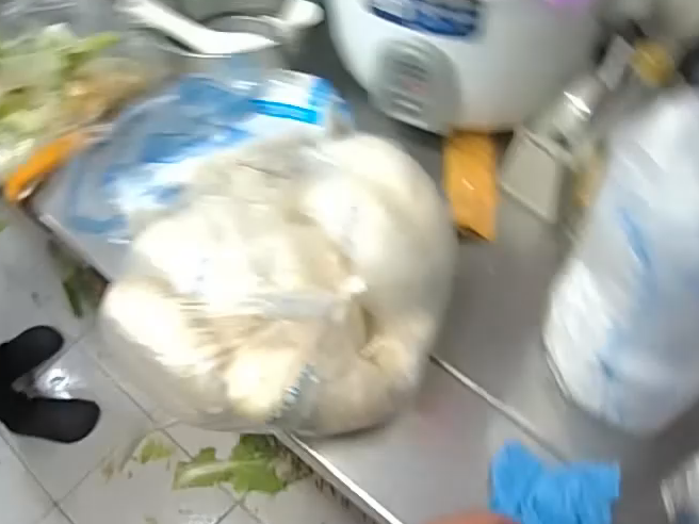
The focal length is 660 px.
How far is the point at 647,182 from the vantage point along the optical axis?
1.219 ft

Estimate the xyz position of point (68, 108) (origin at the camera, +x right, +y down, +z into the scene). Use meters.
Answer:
(-0.350, -0.203, 0.761)

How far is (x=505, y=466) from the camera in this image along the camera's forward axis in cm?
52.5

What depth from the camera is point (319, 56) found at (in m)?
0.772

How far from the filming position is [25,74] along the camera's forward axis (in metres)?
0.784

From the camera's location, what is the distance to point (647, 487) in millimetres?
506

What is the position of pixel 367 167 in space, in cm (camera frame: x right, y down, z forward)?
(1.7, -8.3, 56.9)

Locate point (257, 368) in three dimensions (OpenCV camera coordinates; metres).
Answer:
(-0.070, 0.081, 0.492)

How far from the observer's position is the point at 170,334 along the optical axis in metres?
0.500

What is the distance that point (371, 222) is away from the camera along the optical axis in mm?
527

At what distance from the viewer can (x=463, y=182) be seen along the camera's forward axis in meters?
0.727

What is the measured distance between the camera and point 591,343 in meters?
0.496
